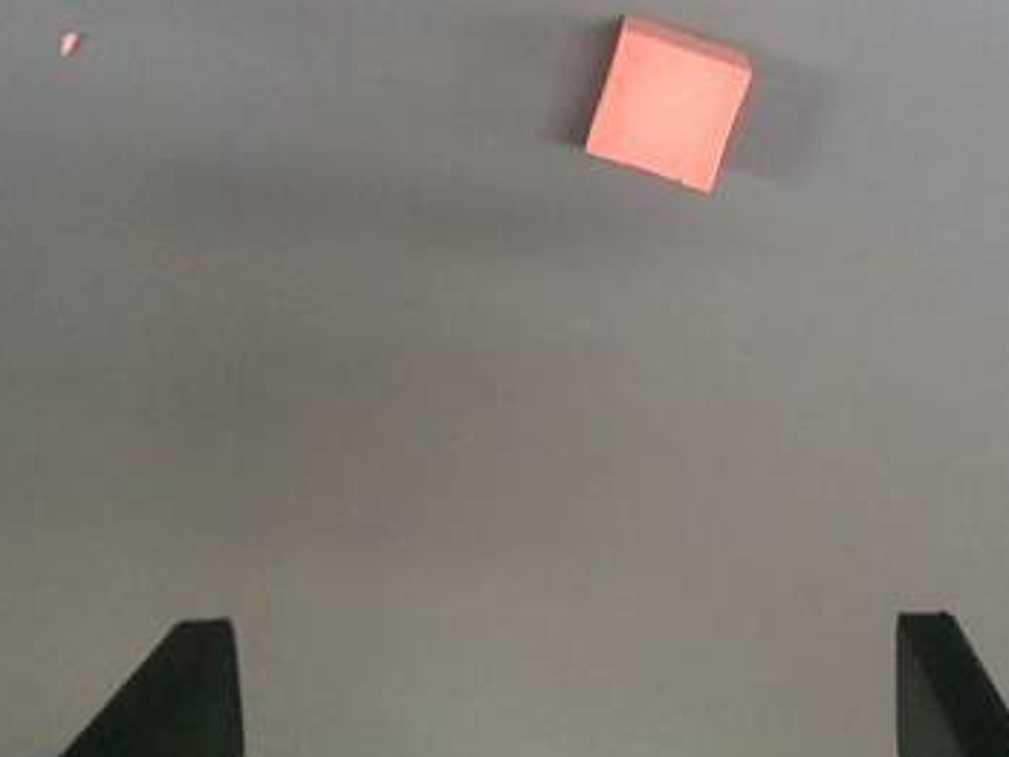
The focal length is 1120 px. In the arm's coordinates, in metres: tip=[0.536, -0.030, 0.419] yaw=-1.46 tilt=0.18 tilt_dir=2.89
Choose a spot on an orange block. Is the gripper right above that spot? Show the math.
Orange block: at (672, 102)
Where the gripper would land: (661, 131)
Error right in the image ≈ 0.005 m
Error up in the image ≈ 0.014 m
Image right, in the arm's axes = (cos(yaw), sin(yaw)) = (cos(-1.46), sin(-1.46)) = (0.111, -0.994)
Image up, in the arm's axes = (-sin(yaw), cos(yaw)) = (0.994, 0.111)
Move = error right * image right + error up * image up = 0.005 * (0.111, -0.994) + 0.014 * (0.994, 0.111) = (0.014, -0.003) m
Goal = tip + move = (0.536, -0.030) + (0.014, -0.003) = (0.550, -0.033) m
Distance to move = sqrt(0.014^2 + (-0.003)^2) = 0.014 m
Lined up (within 0.02 m)? 0.014 < 0.02, so yes
